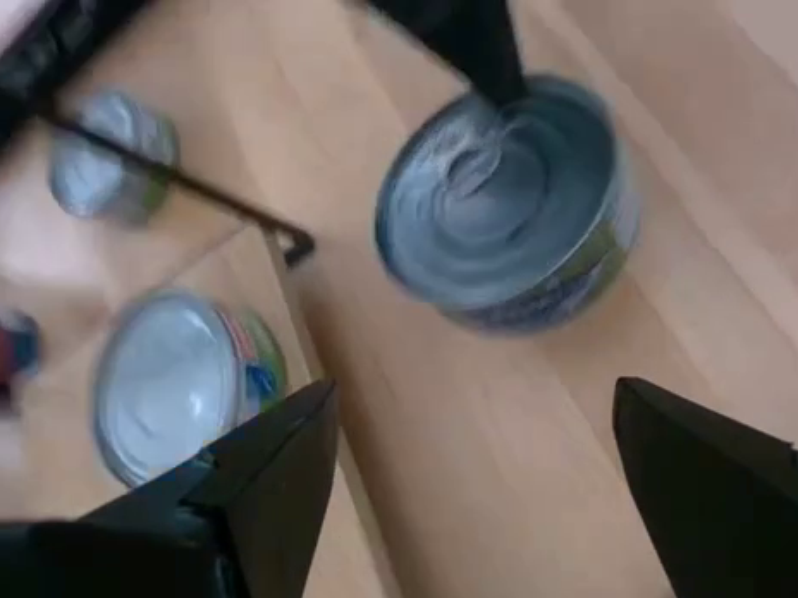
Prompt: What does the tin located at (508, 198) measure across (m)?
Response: 0.083 m

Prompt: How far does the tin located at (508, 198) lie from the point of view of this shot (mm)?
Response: It's 181 mm away.

